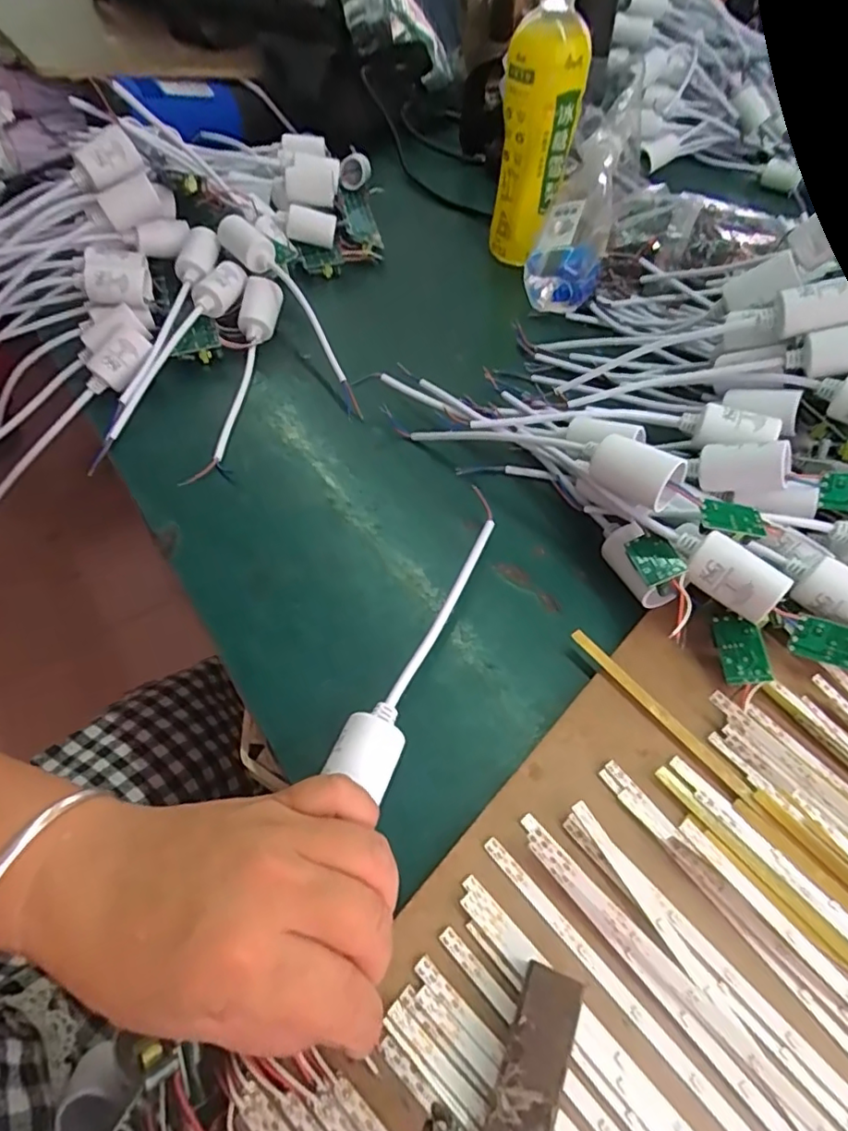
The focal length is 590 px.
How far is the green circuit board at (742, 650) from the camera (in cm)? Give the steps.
Opposite edges: (730, 614), (750, 685)
Physical size ≈ 3.7 cm
Size in pixels = √((750 - 730)² + (685 - 614)²) = 74 px
Distance = focal length · physical size / size in pixels = 590 · 3.7 / 74 = 29.5 cm
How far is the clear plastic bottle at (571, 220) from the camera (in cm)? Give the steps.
Opposite edges: (614, 134), (534, 311)
Physical size ≈ 17.1 cm
Size in pixels = √((614 - 534)² + (311 - 134)²) = 194 px
Distance = focal length · physical size / size in pixels = 590 · 17.1 / 194 = 52.0 cm
